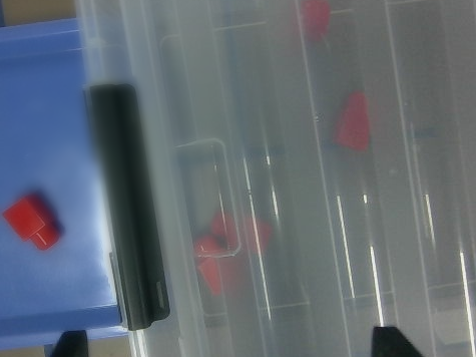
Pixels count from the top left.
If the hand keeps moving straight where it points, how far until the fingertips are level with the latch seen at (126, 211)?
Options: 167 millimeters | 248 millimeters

167 millimeters

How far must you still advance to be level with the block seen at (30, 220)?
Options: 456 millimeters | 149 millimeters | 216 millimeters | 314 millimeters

314 millimeters

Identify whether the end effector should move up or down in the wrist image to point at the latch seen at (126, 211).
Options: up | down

up

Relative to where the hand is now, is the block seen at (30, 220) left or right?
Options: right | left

left

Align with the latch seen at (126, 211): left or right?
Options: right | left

left

